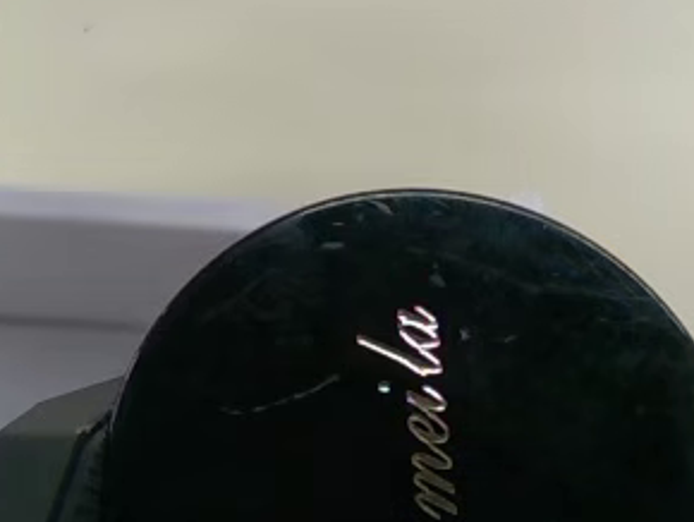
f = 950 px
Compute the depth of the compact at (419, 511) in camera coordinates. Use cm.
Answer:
7.1cm
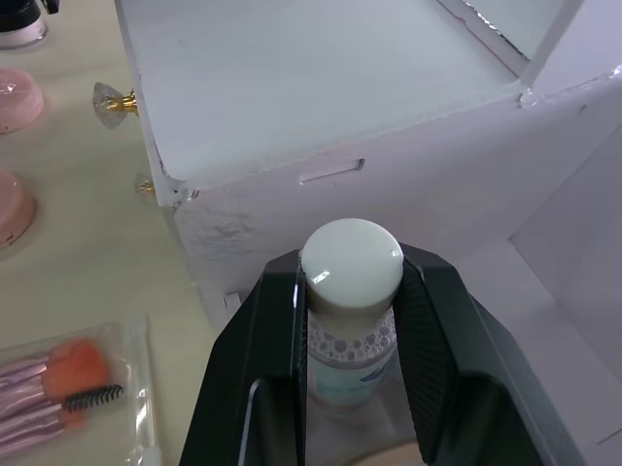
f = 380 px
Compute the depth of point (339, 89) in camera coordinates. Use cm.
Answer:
12.7cm
